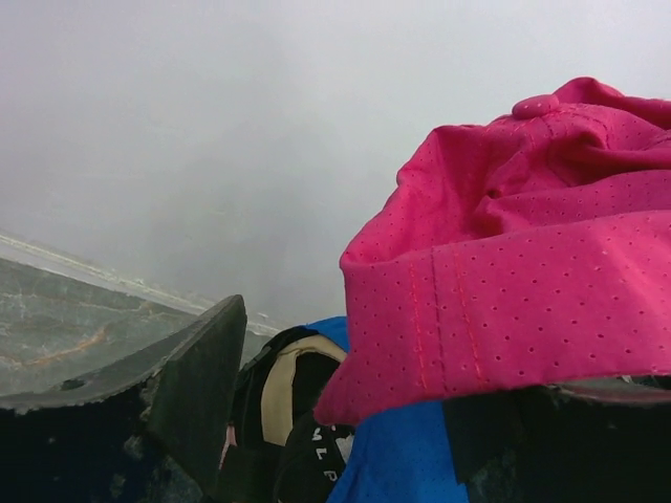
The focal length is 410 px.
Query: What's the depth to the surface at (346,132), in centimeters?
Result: Approximately 40.4 centimeters.
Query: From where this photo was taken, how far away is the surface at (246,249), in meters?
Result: Approximately 0.469 meters.
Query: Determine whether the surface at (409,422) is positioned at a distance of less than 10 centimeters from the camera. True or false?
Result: False.
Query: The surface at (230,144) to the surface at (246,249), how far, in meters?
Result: Approximately 0.127 meters.
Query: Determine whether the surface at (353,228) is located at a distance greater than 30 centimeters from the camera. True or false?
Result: True.
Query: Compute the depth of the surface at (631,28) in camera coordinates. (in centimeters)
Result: Approximately 38.7 centimeters.
